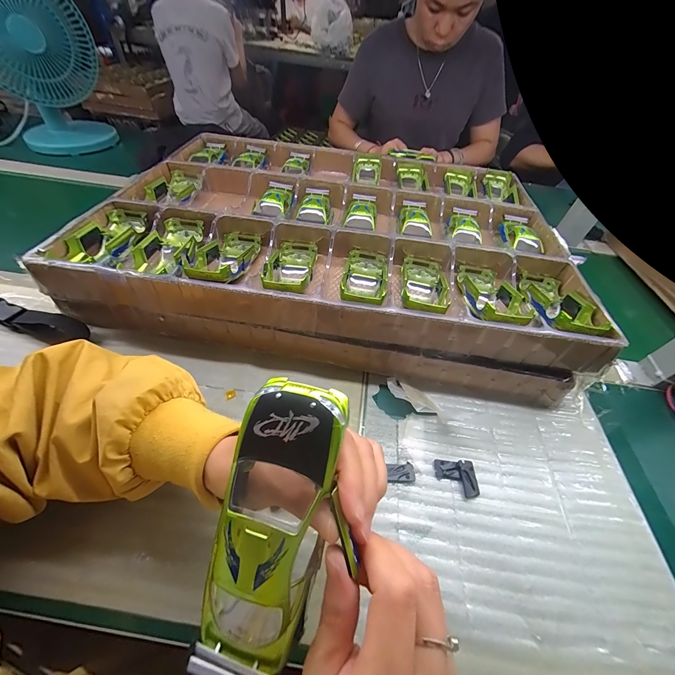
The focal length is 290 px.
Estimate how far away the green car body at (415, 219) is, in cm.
47.3
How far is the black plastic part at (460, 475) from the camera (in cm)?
29.0
